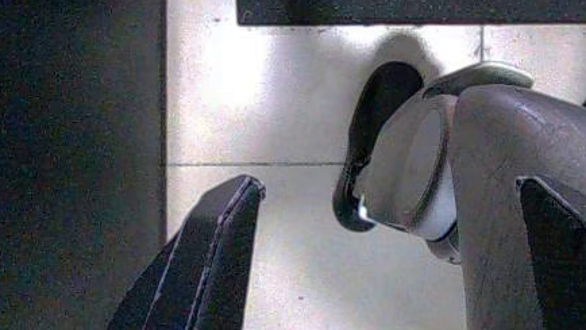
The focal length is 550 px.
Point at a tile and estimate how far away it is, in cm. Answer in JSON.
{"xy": [258, 93], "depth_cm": 62.1}
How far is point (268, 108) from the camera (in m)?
0.624
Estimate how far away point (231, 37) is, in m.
0.609
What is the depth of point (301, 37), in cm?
60.8
